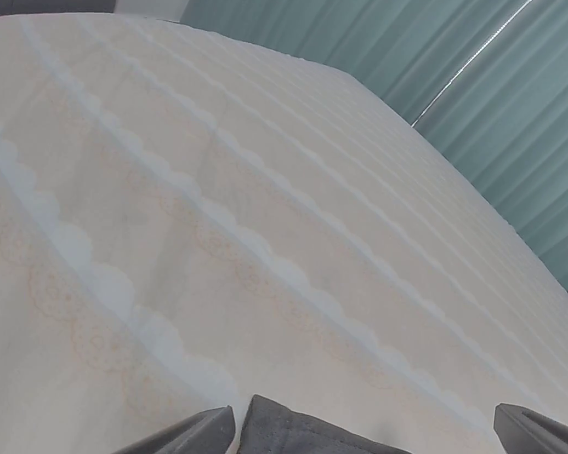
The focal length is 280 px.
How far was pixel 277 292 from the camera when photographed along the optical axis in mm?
158

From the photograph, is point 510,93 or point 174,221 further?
point 510,93

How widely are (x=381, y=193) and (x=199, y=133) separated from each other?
209 mm

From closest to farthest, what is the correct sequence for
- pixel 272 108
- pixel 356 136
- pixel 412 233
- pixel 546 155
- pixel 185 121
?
pixel 185 121 → pixel 412 233 → pixel 272 108 → pixel 356 136 → pixel 546 155

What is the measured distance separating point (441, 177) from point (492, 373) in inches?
22.54

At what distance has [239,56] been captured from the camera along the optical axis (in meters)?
0.47

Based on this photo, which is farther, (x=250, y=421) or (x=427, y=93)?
(x=427, y=93)

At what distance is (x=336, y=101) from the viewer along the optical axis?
23.07 inches

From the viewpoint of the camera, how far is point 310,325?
151 mm

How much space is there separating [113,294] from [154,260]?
27mm

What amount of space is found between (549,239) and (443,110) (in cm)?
86.9

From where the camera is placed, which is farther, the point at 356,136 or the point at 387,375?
the point at 356,136

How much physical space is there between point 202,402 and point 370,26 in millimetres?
1598

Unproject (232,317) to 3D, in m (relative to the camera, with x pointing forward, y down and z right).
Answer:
(0.135, 0.042, -0.026)

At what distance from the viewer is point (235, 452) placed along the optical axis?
92 mm

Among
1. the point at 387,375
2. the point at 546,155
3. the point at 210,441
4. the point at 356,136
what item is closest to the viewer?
the point at 210,441

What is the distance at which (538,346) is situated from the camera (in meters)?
0.28

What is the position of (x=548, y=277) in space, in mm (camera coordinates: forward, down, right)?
(720, 153, 926)

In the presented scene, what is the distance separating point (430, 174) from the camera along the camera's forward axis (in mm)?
594

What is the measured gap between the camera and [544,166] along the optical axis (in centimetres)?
98.4

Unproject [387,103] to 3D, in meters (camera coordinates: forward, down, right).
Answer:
(1.306, -0.624, 0.476)

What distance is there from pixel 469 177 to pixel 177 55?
1.33 metres

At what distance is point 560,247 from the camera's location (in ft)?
3.40
